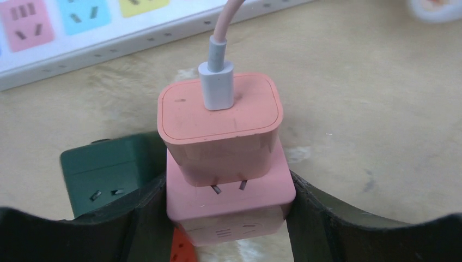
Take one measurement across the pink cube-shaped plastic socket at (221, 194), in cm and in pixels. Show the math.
True size ≈ 5.9 cm
Edges: (166, 201), (294, 186)
Apparent size = √((294 − 166)² + (201 − 186)²) = 129 px
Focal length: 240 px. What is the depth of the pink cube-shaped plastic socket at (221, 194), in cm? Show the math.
Distance from the camera = focal length × true size / apparent size = 240 × 5.9 / 129 = 11.0 cm
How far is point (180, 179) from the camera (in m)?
0.111
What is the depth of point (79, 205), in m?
0.134
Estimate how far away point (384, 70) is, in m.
0.172
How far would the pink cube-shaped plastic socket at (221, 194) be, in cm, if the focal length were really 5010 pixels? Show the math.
Distance from the camera = focal length × true size / apparent size = 5010 × 5.9 / 129 = 229.1 cm
